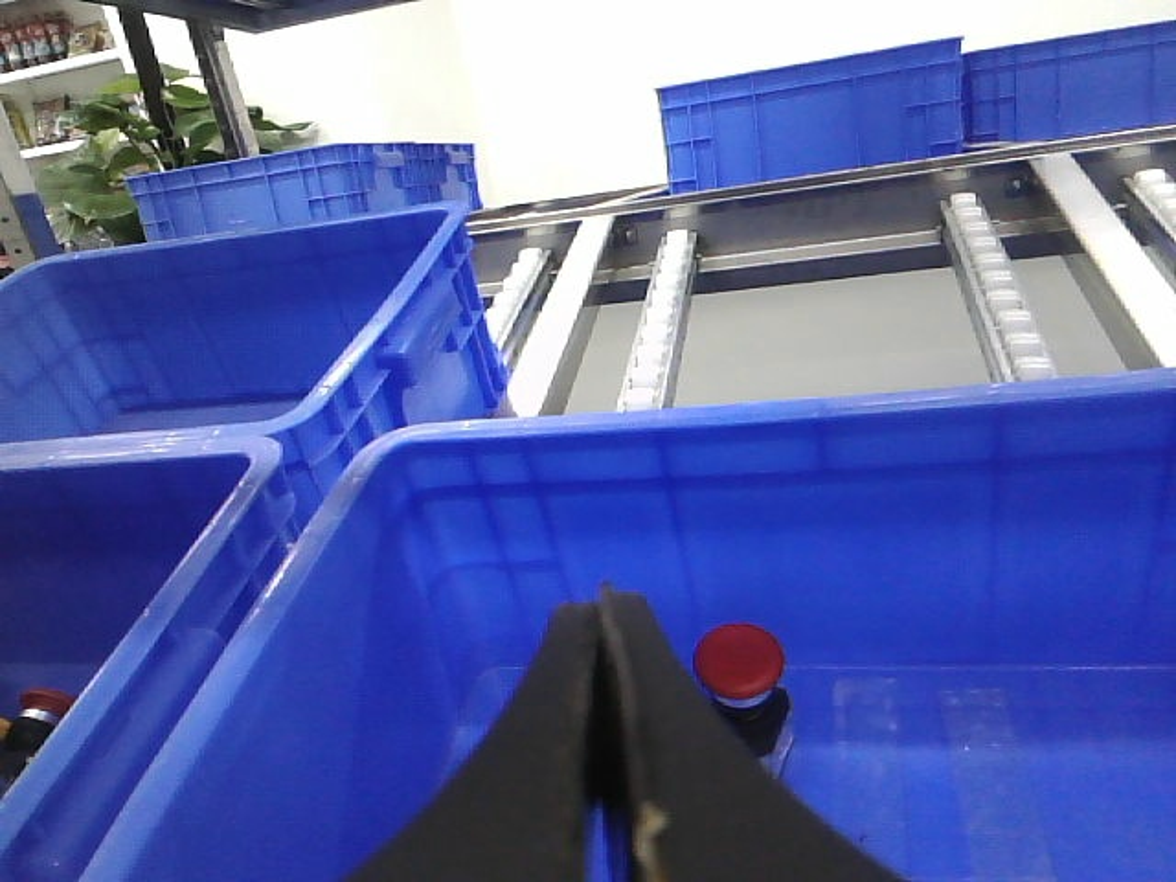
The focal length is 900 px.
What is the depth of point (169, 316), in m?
0.834
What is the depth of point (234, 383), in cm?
86.3
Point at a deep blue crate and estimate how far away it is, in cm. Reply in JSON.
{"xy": [140, 550], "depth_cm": 51.6}
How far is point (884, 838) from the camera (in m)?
0.399
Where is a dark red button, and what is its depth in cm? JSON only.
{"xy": [737, 656], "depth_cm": 39.6}
